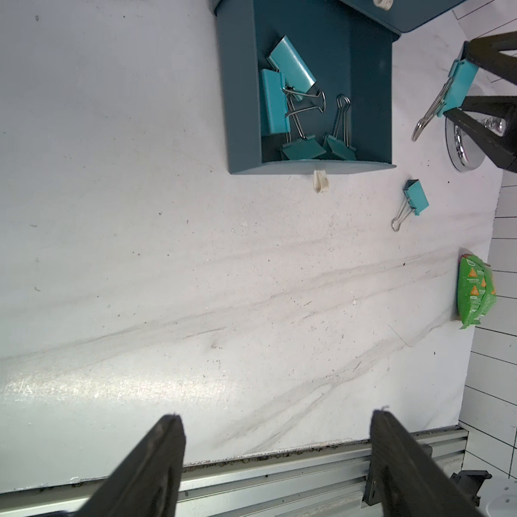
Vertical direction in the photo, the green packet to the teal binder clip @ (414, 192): up.
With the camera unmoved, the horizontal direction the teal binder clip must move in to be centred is left.
